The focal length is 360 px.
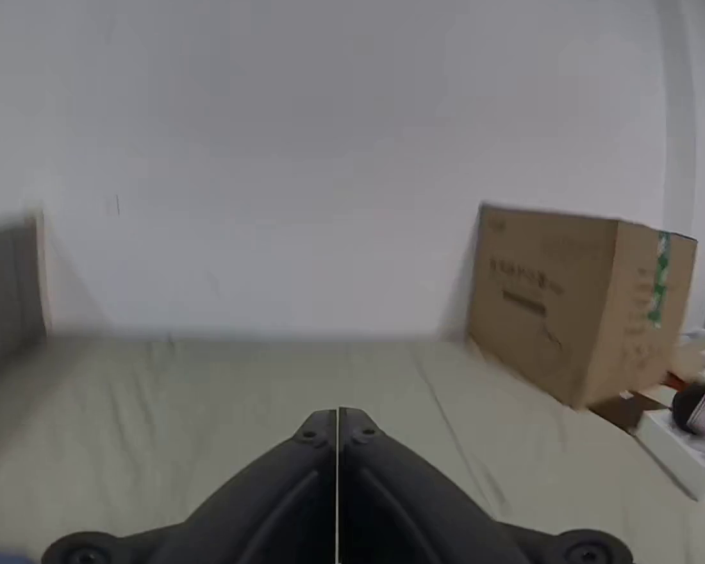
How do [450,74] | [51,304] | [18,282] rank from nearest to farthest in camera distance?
[18,282] → [51,304] → [450,74]

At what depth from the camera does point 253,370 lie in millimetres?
961

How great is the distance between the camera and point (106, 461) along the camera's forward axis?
496 mm

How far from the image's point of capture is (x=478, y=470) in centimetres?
63.0

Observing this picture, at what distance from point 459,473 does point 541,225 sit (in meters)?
0.738

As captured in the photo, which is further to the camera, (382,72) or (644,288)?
(382,72)

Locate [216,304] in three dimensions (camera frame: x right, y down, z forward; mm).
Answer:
(-427, 75, 1100)

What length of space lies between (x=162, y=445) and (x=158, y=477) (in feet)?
0.308

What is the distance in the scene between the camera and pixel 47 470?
418mm

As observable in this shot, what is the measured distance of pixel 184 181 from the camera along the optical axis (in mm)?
994

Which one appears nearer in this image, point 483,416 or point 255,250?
point 483,416

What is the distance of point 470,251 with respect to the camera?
52.20 inches

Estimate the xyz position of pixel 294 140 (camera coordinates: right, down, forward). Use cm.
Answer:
(-17.8, -44.0, 106.4)

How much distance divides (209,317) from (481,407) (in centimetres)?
84.7

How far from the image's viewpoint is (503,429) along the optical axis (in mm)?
781

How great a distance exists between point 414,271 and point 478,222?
0.309 metres

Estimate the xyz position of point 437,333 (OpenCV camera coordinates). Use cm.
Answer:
(32.1, 19.6, 135.2)

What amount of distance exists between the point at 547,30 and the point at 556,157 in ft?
1.912

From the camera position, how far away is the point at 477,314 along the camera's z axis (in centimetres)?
129.0

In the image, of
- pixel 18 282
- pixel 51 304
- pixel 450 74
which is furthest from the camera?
pixel 450 74

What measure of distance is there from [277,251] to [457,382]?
67.6 cm

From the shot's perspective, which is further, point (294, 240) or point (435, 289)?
point (435, 289)

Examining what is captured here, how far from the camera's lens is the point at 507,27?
1.153m
